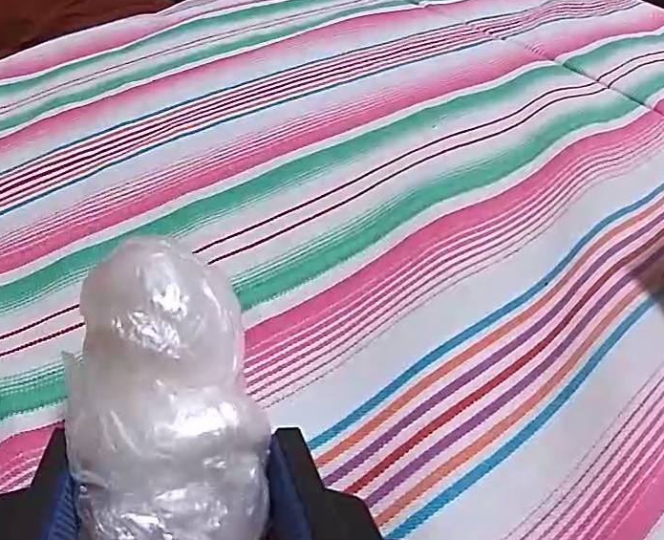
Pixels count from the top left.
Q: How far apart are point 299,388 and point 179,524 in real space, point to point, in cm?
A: roughly 5.2 centimetres
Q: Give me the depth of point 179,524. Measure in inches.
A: roughly 3.8 inches
